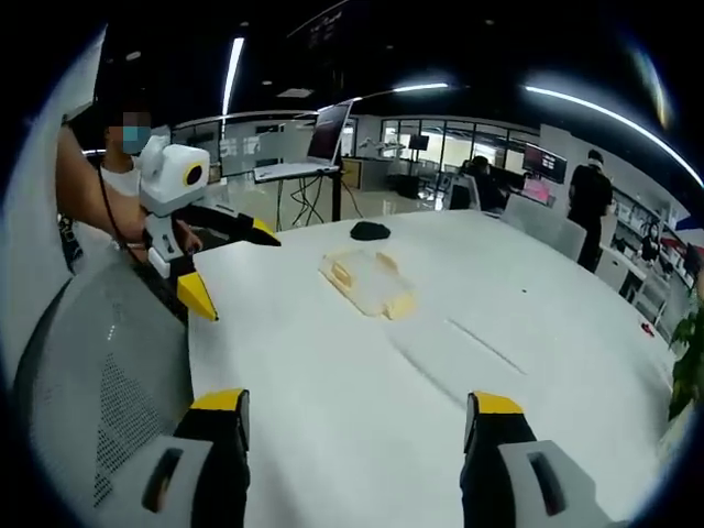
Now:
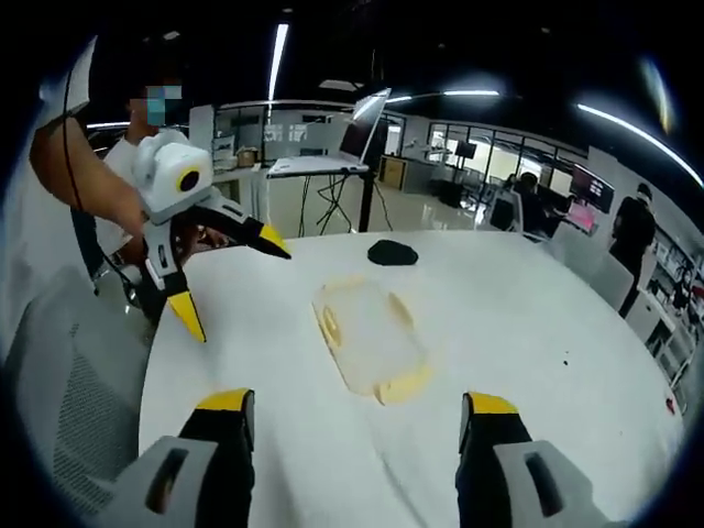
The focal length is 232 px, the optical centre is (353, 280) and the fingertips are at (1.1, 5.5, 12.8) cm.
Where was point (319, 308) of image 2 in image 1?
[326, 269]
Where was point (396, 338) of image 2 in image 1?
[387, 282]
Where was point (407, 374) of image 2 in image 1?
[402, 300]
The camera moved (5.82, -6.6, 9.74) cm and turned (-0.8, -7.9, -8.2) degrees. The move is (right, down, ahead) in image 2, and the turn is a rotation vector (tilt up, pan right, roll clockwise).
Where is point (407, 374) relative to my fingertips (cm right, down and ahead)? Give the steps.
In image 1: (402, 300)
Lens distortion: too large to triangulate
Depth by eye: about 24.3 cm
Right of the camera: about 6.0 cm
Down from the camera: about 10.6 cm
From the fingertips = (right, down, depth) - fingertips = (6.0, 10.6, 24.3) - (1.1, 5.5, 12.8) = (4.9, 5.1, 11.5) cm
Between the fingers? no
